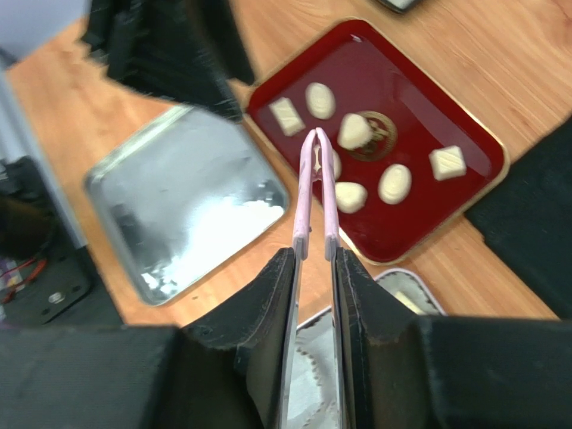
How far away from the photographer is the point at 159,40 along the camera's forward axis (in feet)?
0.75

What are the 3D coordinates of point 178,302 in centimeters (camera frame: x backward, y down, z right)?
(-40.1, 9.0, -10.9)

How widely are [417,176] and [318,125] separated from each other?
116 mm

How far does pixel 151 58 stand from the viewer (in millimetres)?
235

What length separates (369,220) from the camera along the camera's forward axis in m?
0.37

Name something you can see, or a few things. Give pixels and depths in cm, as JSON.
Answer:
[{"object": "chocolate", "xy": [394, 182], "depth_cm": 35.6}, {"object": "red tray", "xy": [420, 116], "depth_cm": 37.9}]

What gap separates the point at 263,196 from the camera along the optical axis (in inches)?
15.84

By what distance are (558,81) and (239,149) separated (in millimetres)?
329

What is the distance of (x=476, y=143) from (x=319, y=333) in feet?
0.76

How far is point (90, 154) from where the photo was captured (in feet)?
1.55

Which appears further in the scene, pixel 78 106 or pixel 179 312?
pixel 78 106

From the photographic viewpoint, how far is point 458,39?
0.39 meters

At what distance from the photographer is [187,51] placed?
231 mm

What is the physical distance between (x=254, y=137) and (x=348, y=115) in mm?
106

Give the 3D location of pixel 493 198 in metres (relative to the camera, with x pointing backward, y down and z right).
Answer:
(-0.335, -0.014, 0.189)

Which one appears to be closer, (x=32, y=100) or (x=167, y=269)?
(x=167, y=269)

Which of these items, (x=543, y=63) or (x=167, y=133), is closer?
(x=543, y=63)

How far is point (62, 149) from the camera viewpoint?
1.597 feet
